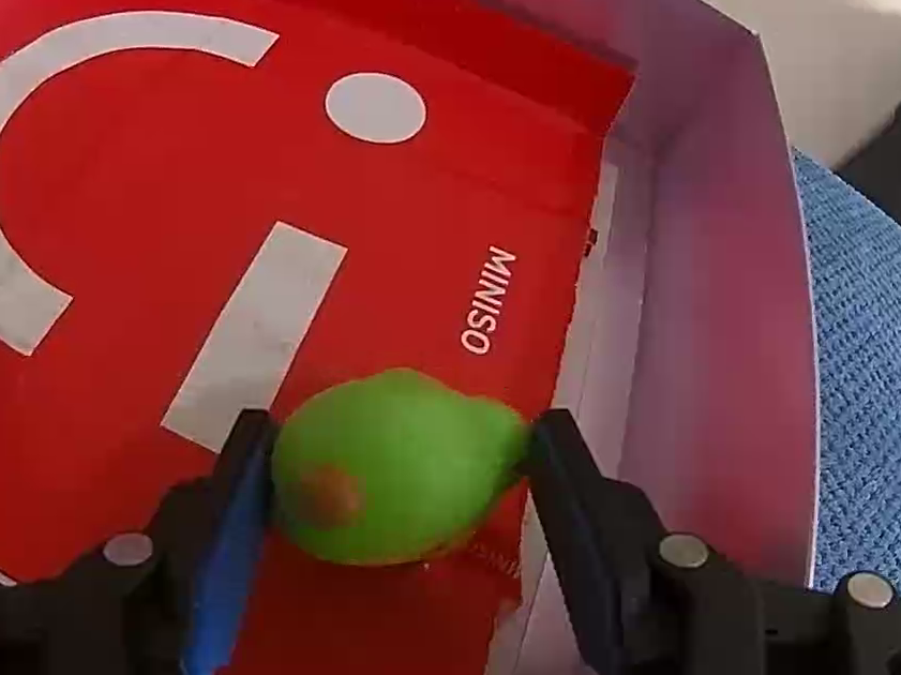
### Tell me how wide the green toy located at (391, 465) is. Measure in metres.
approx. 0.04 metres

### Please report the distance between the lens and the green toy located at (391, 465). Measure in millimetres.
approx. 92 millimetres

